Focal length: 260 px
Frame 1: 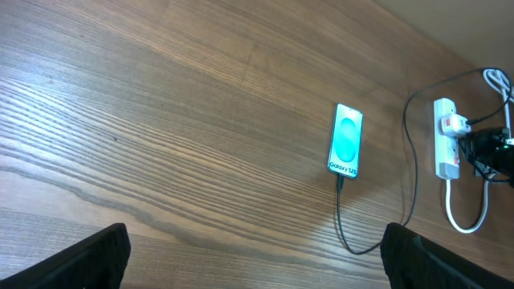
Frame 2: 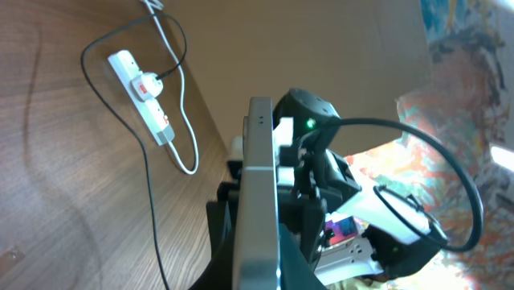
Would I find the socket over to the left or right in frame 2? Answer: left
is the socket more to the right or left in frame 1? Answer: right
